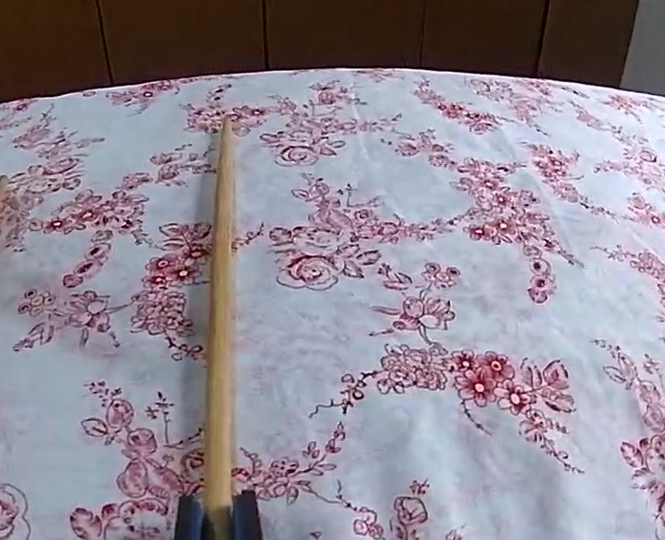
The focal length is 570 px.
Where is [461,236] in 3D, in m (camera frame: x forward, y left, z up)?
(0.214, -0.050, 0.014)

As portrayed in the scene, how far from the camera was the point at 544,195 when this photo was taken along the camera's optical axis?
24.6 centimetres

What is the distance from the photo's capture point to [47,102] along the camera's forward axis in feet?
0.929

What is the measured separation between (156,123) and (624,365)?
0.229 m

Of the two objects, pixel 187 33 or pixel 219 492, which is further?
pixel 187 33

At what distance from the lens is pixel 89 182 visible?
8.76 inches

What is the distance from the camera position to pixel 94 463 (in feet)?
0.412

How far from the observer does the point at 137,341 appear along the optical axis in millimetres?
158

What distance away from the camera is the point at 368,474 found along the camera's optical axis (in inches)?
5.23

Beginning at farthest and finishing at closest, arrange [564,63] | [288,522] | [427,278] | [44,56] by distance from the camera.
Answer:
[564,63]
[44,56]
[427,278]
[288,522]

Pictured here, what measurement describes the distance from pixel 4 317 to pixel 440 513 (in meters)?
0.145

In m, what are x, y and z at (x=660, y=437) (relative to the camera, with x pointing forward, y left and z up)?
(0.150, -0.105, -0.045)

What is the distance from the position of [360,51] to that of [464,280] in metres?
1.312

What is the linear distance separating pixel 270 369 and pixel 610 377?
0.109 meters

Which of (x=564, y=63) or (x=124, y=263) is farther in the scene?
(x=564, y=63)

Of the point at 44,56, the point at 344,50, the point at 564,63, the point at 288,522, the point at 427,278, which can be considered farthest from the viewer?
the point at 564,63

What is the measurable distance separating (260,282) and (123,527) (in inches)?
3.59

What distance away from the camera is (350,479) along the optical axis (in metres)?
0.131

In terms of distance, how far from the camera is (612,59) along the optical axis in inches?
61.85

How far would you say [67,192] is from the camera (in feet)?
0.711

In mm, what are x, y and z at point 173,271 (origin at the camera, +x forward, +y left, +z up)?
(183, 52, 0)

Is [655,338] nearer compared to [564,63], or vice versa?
[655,338]

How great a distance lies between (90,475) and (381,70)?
29.3cm
